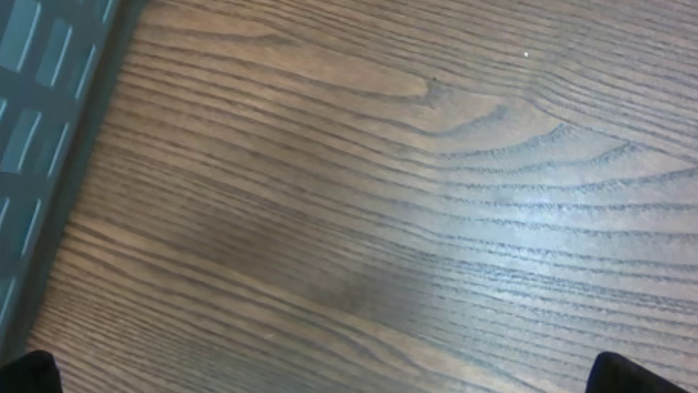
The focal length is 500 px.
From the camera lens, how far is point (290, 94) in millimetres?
254

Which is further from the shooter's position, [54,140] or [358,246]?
[358,246]

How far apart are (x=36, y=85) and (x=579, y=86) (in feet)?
0.78

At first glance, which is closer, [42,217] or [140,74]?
[42,217]

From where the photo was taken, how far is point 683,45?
0.815 ft

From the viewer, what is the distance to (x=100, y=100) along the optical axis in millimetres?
244

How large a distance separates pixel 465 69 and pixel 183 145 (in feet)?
0.49

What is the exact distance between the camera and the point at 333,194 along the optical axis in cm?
25.0

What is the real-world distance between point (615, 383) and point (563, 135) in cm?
18.4

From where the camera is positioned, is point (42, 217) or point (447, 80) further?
point (447, 80)

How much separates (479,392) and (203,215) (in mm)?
161

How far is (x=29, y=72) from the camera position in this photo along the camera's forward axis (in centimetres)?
17.2

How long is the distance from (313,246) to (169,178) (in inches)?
3.27

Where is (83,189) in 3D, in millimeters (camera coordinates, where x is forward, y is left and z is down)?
(255, 141, -4)

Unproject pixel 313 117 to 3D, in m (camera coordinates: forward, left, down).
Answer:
(0.253, 0.018, -0.040)

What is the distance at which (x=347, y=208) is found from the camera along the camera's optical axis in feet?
0.82

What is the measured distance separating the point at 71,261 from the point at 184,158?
0.08m

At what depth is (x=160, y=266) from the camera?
251 mm

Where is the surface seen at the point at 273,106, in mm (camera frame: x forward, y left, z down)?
(254, 39, -46)

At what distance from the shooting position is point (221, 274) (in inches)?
9.83

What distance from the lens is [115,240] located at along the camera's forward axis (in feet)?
0.83
